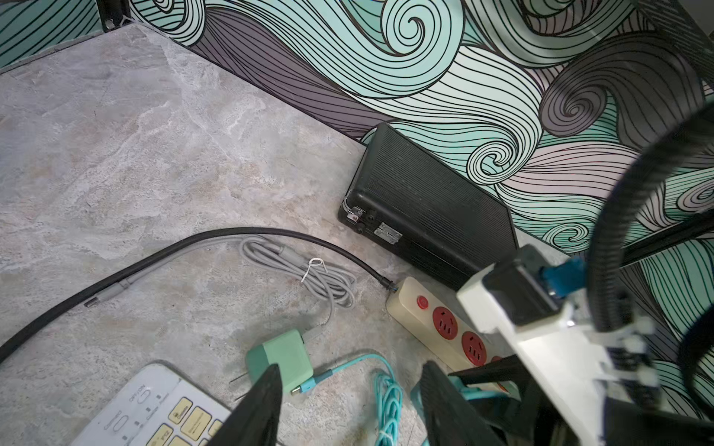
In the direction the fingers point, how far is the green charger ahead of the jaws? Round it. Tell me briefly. Looks like 8 cm.
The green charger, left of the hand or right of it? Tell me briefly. Going by the photo, left.
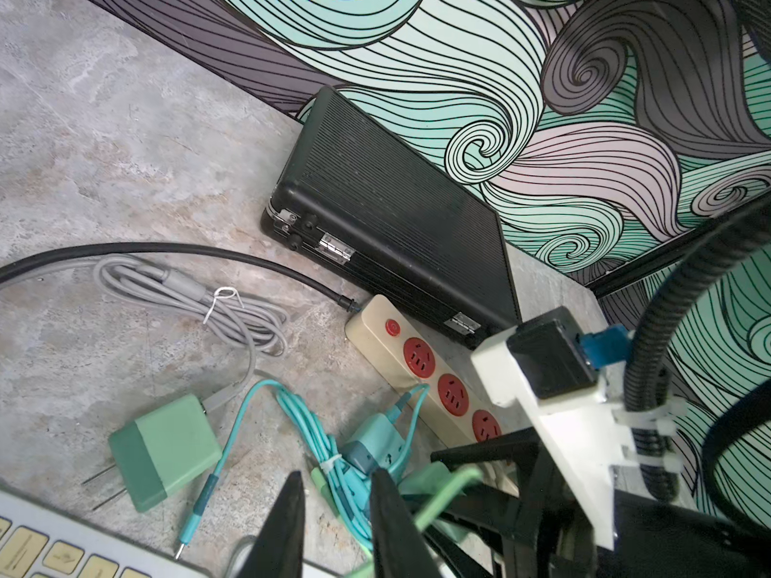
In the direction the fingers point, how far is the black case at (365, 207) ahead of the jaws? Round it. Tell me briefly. Looks like 25 cm.
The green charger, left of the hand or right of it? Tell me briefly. Going by the photo, left.
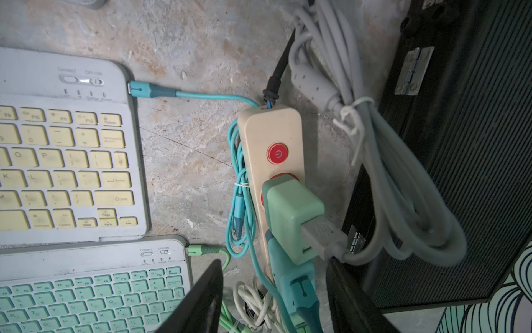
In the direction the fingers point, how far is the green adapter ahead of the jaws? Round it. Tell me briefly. Looks like 4 cm.
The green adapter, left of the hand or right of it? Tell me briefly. Going by the photo, right.
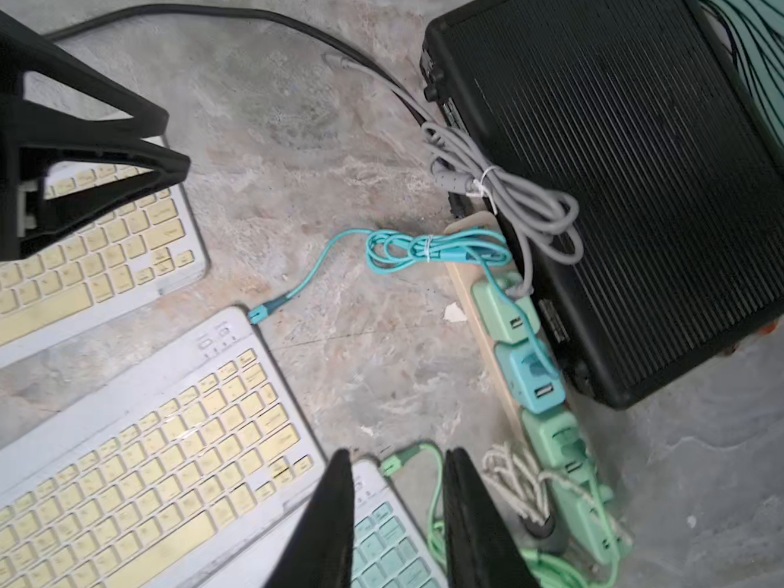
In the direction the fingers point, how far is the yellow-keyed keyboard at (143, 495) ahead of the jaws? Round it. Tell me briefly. Looks like 13 cm.
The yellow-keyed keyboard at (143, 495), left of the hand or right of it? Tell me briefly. Going by the photo, left.
